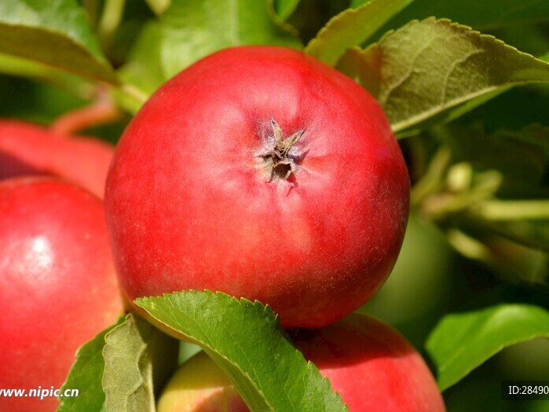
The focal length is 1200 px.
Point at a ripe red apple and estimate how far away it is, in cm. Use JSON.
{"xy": [259, 186], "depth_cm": 27.7}
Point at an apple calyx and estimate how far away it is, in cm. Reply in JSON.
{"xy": [279, 153], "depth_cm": 27.9}
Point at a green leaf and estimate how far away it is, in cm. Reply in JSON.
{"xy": [448, 71], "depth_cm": 31.4}
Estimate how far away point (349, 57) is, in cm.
32.9
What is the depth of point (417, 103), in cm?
32.7
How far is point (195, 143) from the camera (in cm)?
28.1
